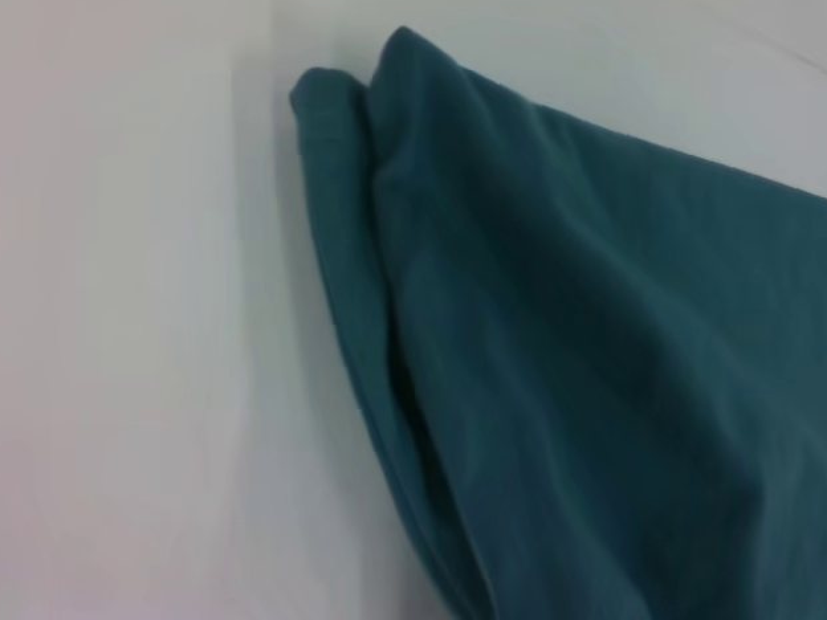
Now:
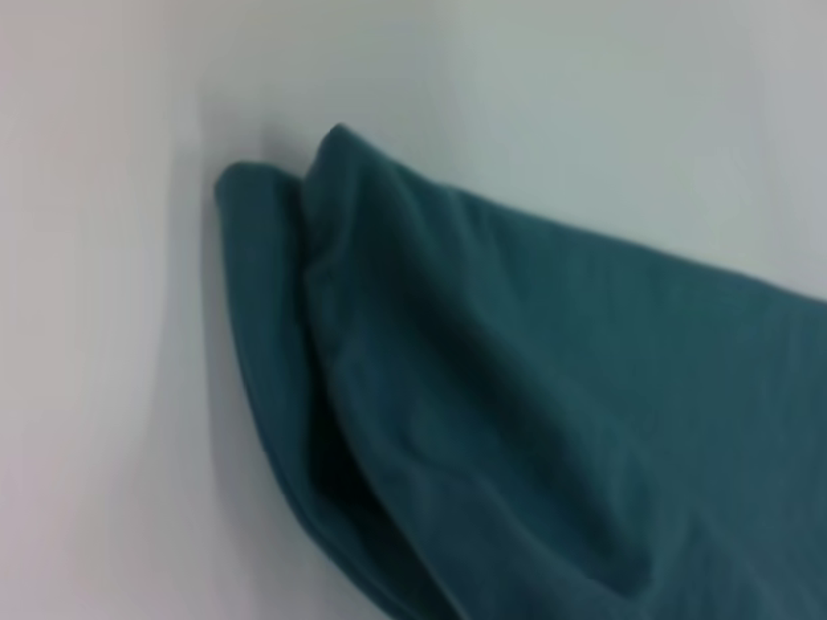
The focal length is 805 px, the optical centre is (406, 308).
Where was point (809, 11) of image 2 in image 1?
out of view
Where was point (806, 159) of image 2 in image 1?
out of view
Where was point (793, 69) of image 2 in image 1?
out of view
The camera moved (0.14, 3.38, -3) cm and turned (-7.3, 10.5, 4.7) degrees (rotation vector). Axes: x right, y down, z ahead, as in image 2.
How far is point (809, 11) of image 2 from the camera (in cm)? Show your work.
Same point in image 1: out of view, so can't triangulate
Estimated depth ≈ 55.0 cm
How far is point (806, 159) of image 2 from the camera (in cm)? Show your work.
Same point in image 1: out of view, so can't triangulate
Estimated depth ≈ 48.4 cm
